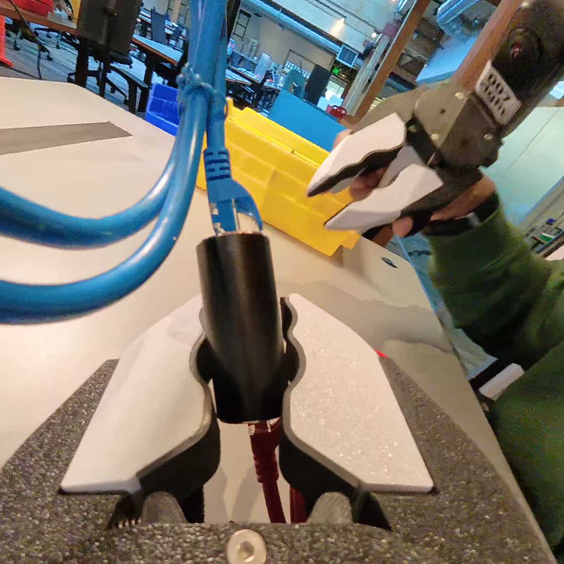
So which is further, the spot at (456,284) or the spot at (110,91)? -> The spot at (110,91).
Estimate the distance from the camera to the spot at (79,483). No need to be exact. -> About 0.05 m.
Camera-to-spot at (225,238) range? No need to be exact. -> About 0.09 m.
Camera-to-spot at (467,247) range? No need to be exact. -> About 0.38 m.
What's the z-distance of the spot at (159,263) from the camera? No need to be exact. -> About 0.07 m.
